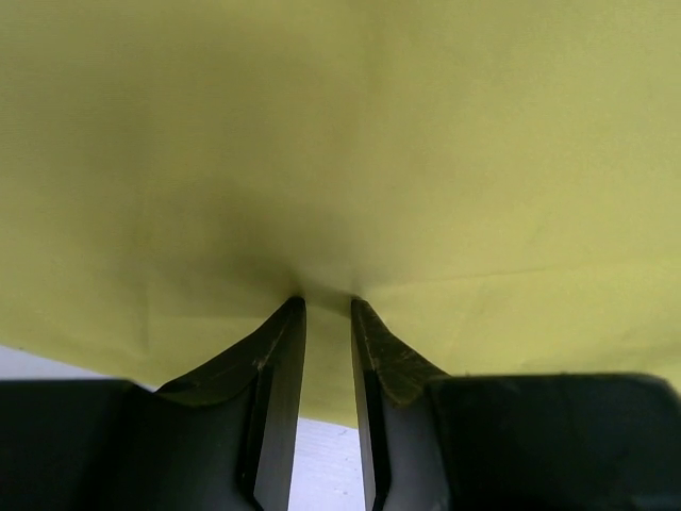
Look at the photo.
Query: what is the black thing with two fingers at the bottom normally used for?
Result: it's used for gripping and picking things up.
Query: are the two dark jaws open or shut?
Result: they're slightly open, with a gap between the tips.
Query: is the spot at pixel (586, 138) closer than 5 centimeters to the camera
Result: No
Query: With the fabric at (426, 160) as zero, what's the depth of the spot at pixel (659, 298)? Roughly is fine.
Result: The spot at pixel (659, 298) sits 3 centimeters further back.
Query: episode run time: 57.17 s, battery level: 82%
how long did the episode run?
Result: 57.17 s
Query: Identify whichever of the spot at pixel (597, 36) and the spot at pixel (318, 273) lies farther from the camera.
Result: That's the spot at pixel (318, 273).
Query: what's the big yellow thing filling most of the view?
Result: it looks like a piece of cloth.
